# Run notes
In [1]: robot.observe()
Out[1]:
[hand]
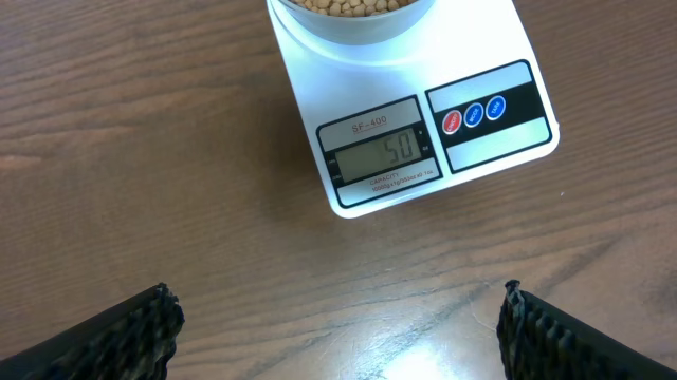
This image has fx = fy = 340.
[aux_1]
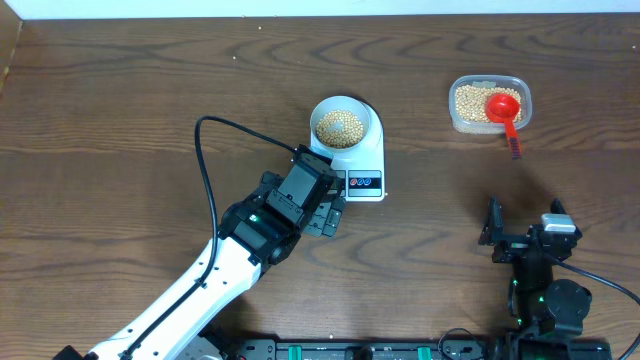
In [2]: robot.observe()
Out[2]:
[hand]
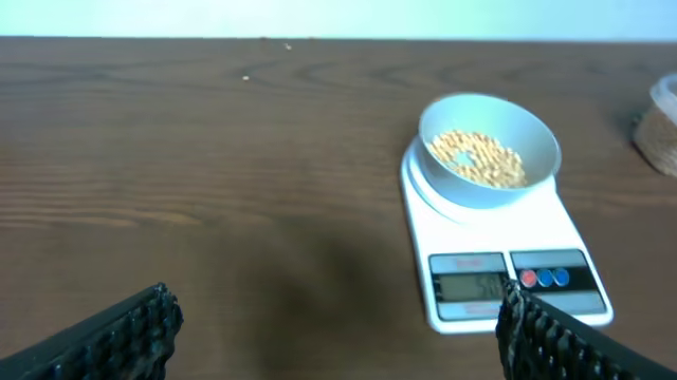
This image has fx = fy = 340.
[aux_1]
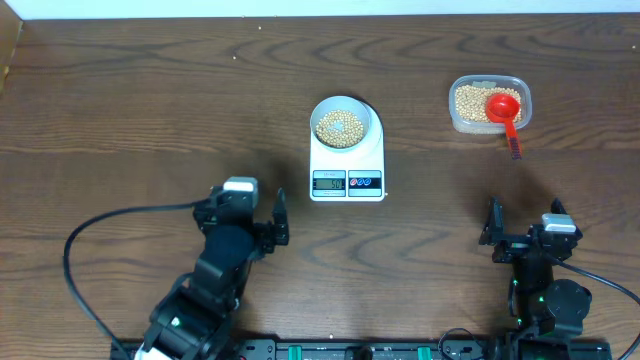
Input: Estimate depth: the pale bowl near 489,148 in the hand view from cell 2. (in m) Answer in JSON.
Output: {"value_m": 0.339}
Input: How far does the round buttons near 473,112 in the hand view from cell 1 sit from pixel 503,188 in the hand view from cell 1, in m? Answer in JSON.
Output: {"value_m": 0.055}
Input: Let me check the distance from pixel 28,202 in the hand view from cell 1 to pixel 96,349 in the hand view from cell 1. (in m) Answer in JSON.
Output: {"value_m": 0.257}
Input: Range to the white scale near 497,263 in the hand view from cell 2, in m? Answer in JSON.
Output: {"value_m": 0.292}
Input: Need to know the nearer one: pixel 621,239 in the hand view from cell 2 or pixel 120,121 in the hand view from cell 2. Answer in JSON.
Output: {"value": "pixel 621,239 in the hand view from cell 2"}
